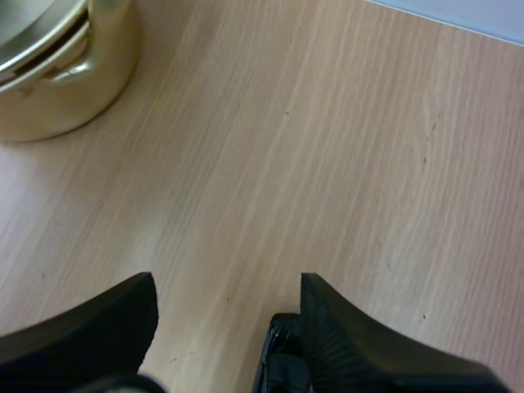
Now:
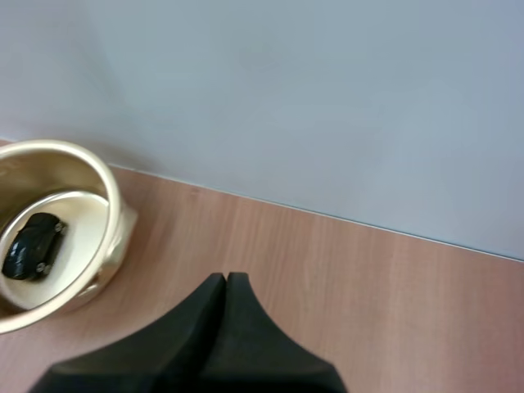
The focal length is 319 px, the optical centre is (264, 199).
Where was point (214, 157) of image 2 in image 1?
out of view
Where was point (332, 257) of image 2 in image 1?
[467, 89]
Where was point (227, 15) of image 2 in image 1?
out of view
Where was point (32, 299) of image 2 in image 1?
out of view
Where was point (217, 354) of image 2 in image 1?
on the gripper
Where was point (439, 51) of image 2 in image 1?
out of view
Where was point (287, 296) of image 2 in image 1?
[396, 139]
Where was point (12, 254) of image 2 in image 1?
out of view
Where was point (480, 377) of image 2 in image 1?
out of view
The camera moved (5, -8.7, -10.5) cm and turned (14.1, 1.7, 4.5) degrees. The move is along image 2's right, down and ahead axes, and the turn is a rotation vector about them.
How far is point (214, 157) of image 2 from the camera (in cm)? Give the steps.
Match in image 1: out of view, so can't triangulate
Depth ≈ 28.8 cm
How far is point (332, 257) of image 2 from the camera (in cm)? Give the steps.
Match in image 1: (467, 89)
Lens distortion: small
Without the rotation = (467, 89) rotated by (-14.1, -1.7, -4.5) degrees = (438, 159)
Shift in x = 438 - 332 = 106 px
Pixels from centre = 438 - 264 = 174 px
Depth = (focal length · move right - pixels from centre · move ahead) / shift = (319 · 5 - 174 · (-10.5)) / 106 = (1595 - (-1827)) / 106 = 3422 / 106 = 32.3 cm
